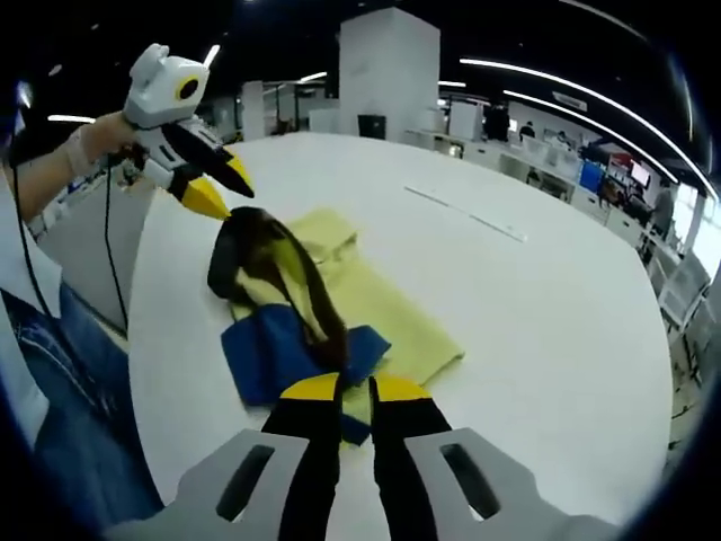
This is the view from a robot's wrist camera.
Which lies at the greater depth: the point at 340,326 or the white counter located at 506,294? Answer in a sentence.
The white counter located at 506,294 is further away.

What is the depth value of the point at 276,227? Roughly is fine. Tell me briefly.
Close to 20 centimetres.

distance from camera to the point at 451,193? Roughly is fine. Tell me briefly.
52 centimetres from the camera.

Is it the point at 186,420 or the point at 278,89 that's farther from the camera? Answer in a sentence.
That's the point at 278,89.

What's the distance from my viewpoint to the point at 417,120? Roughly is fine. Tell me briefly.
Maybe 236 centimetres.

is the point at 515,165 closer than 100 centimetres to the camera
Nope

